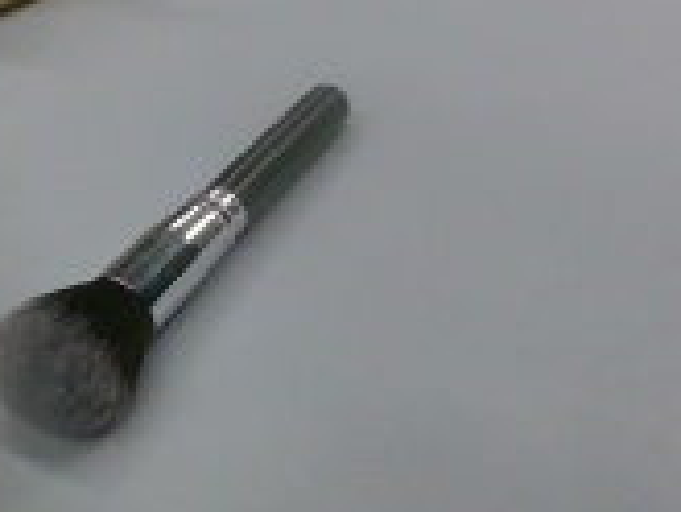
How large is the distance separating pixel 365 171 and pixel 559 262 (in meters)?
0.072

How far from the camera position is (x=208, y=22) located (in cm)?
39.7

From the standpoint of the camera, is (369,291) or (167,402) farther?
(369,291)

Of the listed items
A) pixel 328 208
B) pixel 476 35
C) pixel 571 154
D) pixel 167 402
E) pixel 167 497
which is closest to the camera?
pixel 167 497

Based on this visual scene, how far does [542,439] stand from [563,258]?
6.8 cm

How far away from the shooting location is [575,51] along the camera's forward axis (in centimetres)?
36.5

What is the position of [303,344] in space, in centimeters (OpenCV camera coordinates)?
(-1.0, 2.3, 23.1)

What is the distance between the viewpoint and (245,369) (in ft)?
0.735

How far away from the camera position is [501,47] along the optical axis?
369mm

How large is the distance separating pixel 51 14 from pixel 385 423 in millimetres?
288

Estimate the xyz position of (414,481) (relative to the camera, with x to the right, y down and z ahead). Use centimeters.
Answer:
(1.6, 4.9, 19.8)

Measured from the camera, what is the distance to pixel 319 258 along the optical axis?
0.260 meters

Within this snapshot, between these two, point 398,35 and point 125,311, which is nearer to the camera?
point 125,311

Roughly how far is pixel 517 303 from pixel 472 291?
1.2cm

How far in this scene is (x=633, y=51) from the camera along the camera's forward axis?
1.194ft

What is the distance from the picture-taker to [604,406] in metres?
0.214

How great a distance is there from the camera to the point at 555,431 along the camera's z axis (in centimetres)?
20.8

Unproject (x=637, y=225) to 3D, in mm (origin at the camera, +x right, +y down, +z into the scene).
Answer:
(86, -9, 270)

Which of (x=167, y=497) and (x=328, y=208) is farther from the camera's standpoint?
(x=328, y=208)

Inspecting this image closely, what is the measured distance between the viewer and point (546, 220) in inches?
10.76

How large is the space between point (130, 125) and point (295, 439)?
6.34 inches

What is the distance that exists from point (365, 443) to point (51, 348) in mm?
74

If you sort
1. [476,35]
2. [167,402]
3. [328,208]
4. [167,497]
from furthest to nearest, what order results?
[476,35] > [328,208] > [167,402] > [167,497]
